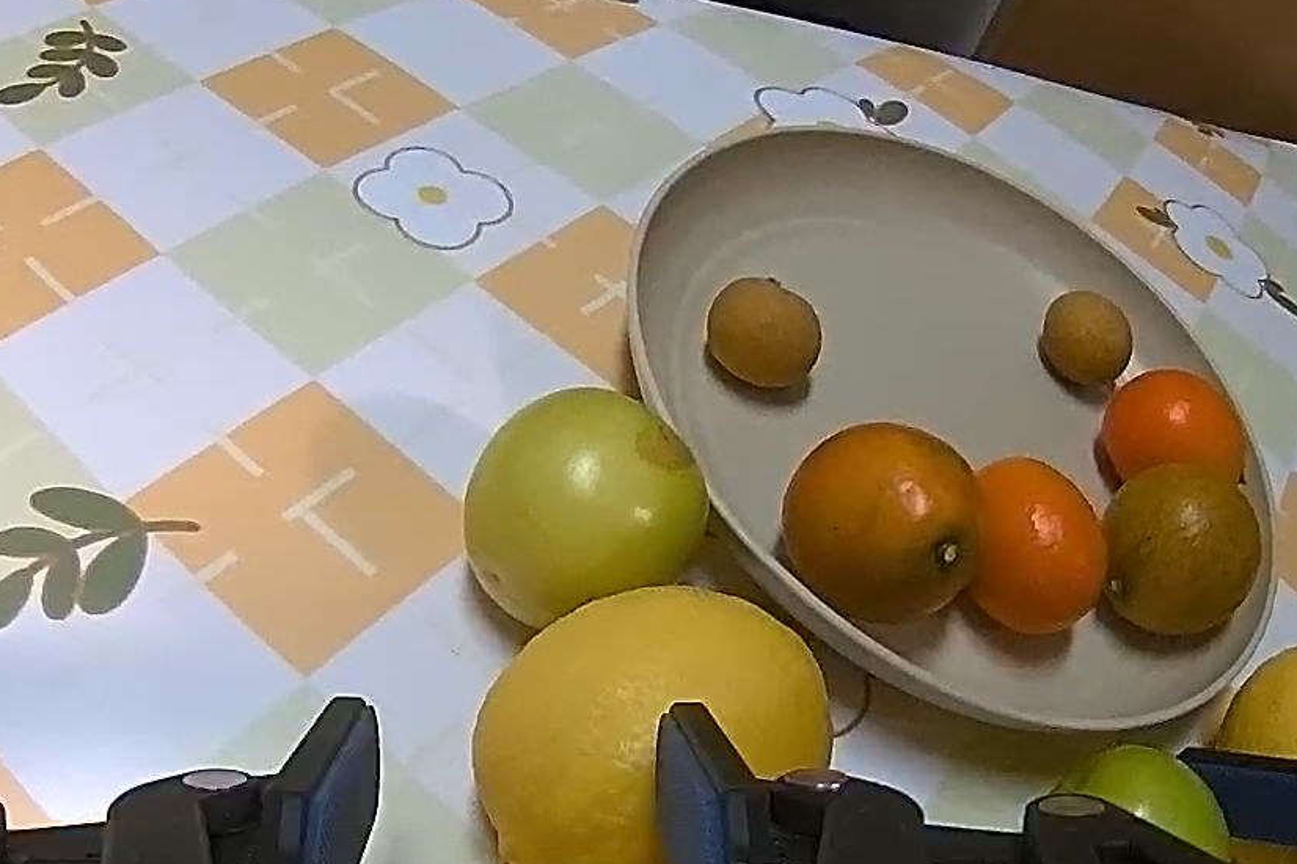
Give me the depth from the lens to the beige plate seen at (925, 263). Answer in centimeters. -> 34.3 cm.
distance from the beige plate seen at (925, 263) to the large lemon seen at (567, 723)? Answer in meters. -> 0.226 m.
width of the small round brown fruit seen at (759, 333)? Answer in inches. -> 1.1 in.
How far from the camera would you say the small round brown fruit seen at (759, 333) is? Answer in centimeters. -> 28.1 cm.
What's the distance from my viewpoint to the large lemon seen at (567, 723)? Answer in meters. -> 0.179 m.
